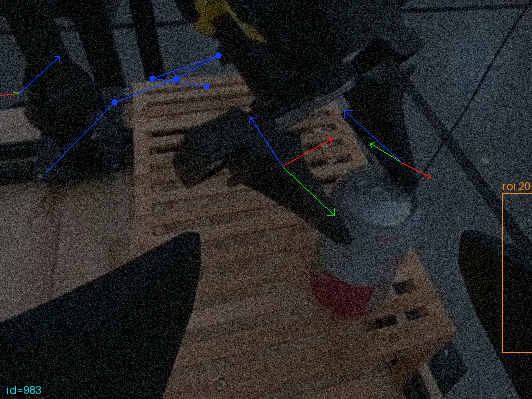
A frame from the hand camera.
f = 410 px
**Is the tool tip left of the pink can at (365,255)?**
Yes

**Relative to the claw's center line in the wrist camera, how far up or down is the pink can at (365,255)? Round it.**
Down: 9 centimetres

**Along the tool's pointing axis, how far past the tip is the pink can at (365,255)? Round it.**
Approx. 14 centimetres

